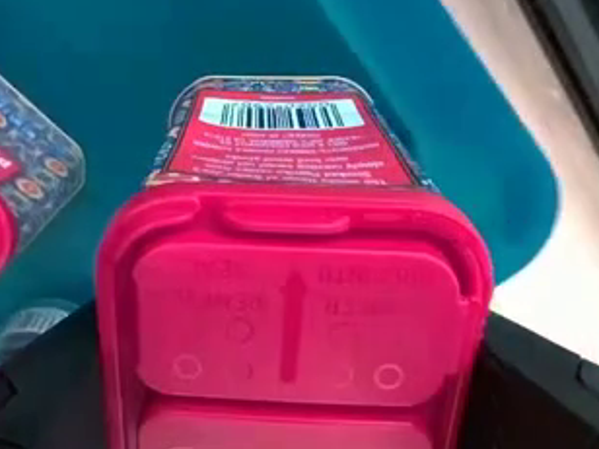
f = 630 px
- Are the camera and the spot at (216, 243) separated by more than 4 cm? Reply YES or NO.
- YES
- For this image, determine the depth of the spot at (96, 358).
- 7.7 cm
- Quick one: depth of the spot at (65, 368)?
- 7.2 cm
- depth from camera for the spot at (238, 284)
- 7.4 cm
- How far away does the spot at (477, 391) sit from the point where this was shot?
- 8.2 cm
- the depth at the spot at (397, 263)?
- 7.5 cm
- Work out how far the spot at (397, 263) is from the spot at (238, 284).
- 1.9 cm
